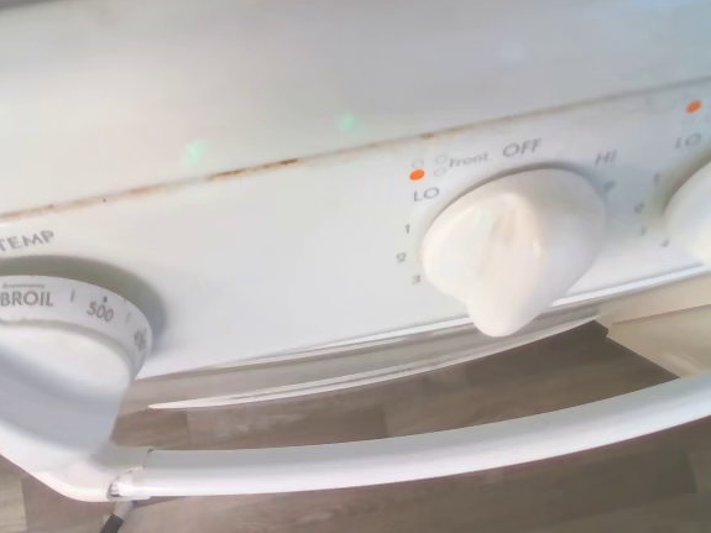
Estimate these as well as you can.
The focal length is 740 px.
**How much is the width of the knob seen at (508, 247)? Give it in cm. Round it.**
5 centimetres.

**What's the distance to the knob seen at (508, 247) from the camera position? Give it in cm. Round it.**
19 centimetres.

